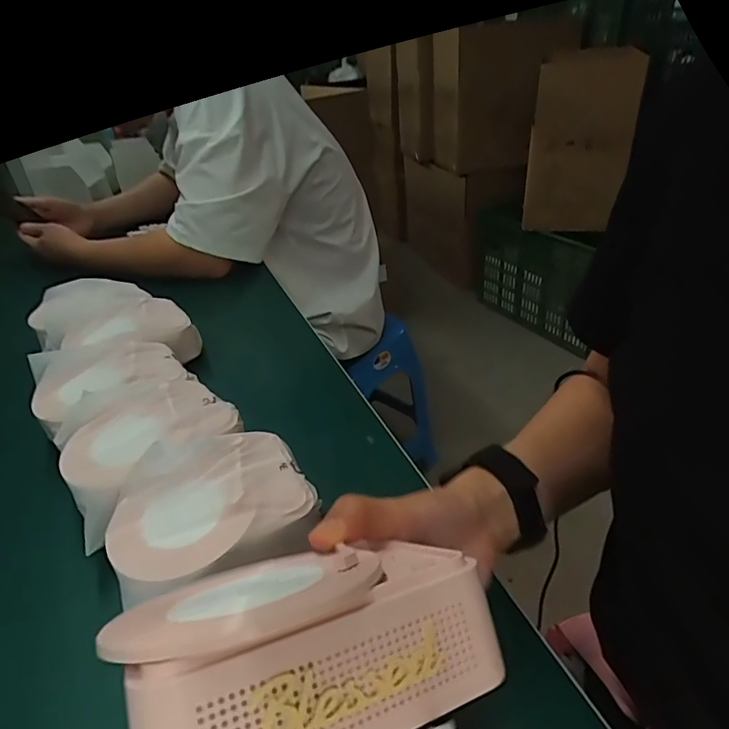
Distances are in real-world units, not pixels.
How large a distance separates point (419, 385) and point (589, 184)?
32.83 inches

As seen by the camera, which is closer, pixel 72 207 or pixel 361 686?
pixel 361 686

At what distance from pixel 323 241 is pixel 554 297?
3.942 ft

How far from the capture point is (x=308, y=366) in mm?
1076

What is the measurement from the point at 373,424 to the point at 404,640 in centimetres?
100.2

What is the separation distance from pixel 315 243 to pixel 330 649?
2.753ft

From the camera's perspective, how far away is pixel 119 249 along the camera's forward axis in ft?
2.65

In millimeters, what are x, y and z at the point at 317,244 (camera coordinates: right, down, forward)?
(-87, -222, 939)

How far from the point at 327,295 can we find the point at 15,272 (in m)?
0.57

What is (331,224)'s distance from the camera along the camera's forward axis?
0.95 metres

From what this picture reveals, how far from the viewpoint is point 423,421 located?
134.1 centimetres

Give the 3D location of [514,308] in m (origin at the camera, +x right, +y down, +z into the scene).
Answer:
(0.608, -0.226, 2.058)

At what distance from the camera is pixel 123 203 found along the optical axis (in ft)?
3.53

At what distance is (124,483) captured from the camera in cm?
37.0

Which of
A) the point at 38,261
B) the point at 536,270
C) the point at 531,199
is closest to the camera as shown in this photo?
the point at 38,261

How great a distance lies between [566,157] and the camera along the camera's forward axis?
1529 millimetres

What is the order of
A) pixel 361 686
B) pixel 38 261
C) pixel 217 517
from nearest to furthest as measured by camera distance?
1. pixel 361 686
2. pixel 217 517
3. pixel 38 261

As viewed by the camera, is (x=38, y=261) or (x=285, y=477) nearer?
(x=285, y=477)

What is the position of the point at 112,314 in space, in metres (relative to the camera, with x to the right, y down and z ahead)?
(-0.291, -0.058, 0.588)

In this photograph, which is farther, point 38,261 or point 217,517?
point 38,261

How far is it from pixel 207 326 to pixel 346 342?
269 millimetres

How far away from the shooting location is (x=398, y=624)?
0.568ft

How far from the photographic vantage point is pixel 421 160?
2.31 meters
